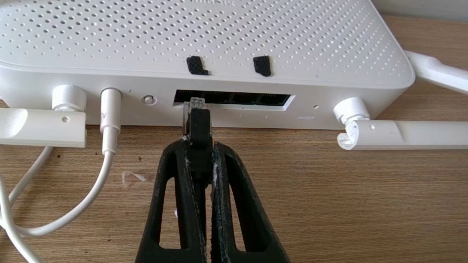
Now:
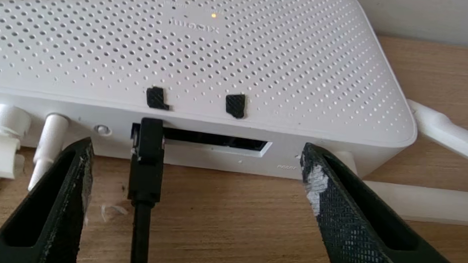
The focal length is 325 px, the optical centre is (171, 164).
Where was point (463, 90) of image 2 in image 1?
[455, 60]
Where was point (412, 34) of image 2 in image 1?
[406, 9]
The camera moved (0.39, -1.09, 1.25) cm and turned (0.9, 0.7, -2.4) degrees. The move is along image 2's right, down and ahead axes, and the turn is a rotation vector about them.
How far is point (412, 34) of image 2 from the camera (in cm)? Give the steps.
Same point in image 1: (406, 9)
Lens distortion: small
Corrected for the turn = (406, 9) rotated by (-0.9, -0.7, 2.4) degrees = (404, 26)
Shift in x = 404 - 412 = -8 px, too small to triangulate
Depth by eye ≈ 22.8 cm
